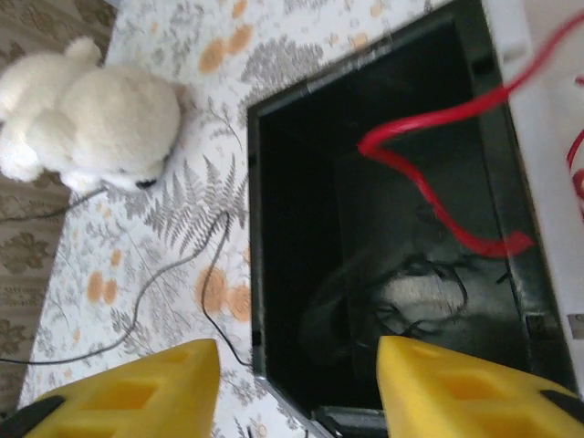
### Would the black box at (275, 229) remain out ahead of the end effector after it moves 5 cm forward? Write 1 for yes and 0 for no.
1

### how far left-right is the black box at (275, 229) relative to the hand
[cm]
1.0 cm left

